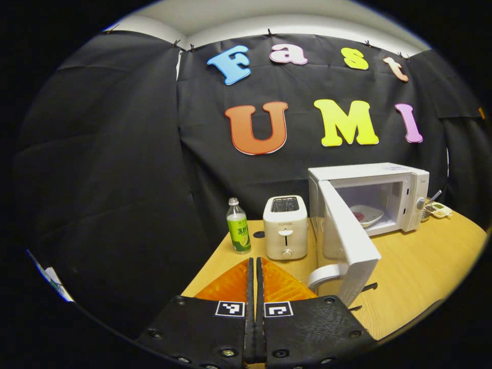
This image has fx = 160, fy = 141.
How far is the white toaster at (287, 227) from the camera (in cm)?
40.6
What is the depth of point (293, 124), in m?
0.712
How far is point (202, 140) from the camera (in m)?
0.711
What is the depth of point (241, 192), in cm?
75.1
